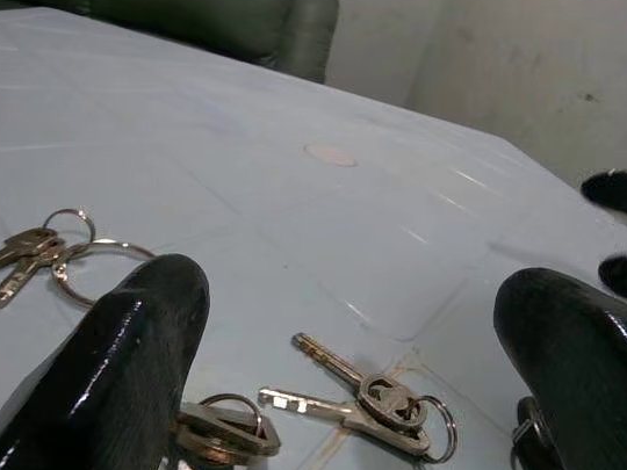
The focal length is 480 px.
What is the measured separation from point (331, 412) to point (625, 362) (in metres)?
0.11

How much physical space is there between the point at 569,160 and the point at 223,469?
913 millimetres

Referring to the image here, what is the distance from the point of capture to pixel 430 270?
10.79 inches

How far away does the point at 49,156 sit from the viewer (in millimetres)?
257

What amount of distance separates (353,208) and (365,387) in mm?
176

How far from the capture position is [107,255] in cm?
19.3

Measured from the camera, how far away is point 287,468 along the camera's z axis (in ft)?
0.45

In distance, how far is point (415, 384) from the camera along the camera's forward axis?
0.606 feet

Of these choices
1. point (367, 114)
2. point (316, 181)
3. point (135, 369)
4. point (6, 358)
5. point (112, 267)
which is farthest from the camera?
point (367, 114)

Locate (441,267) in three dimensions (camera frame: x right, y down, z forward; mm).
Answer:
(78, 20, 284)

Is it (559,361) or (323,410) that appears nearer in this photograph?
(559,361)

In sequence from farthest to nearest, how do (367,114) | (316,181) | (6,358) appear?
(367,114)
(316,181)
(6,358)

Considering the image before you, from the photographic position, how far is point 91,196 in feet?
0.76

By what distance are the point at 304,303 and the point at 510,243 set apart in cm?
22.1

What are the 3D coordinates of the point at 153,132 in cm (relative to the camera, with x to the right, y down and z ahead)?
(-11.4, -7.3, 34.1)

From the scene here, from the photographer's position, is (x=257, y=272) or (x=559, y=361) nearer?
(x=559, y=361)

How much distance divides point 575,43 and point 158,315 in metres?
1.07

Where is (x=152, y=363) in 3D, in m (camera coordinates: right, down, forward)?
(-0.024, 0.020, 0.071)

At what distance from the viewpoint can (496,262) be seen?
316 millimetres

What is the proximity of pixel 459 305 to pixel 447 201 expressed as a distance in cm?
18.1

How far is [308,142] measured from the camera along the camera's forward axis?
446 mm

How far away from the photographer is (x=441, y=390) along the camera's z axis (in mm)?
187

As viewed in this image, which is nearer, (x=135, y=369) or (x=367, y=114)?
(x=135, y=369)
